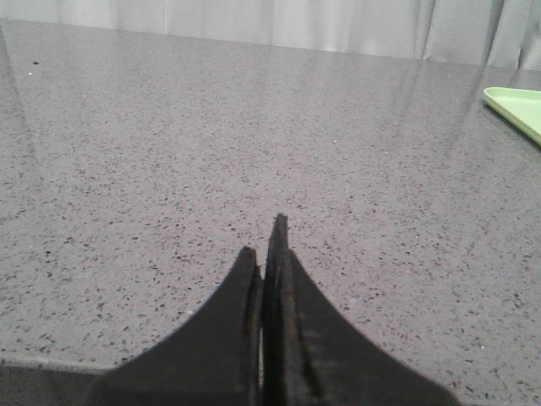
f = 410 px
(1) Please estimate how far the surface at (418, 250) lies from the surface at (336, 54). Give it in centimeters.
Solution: 52.9
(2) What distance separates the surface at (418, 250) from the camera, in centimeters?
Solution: 24.0
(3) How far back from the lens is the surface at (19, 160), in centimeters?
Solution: 29.4
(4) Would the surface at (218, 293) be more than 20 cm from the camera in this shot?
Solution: No.
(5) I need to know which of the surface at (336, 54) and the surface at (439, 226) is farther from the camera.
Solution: surface at (336, 54)
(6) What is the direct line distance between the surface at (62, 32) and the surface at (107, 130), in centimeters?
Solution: 41.8
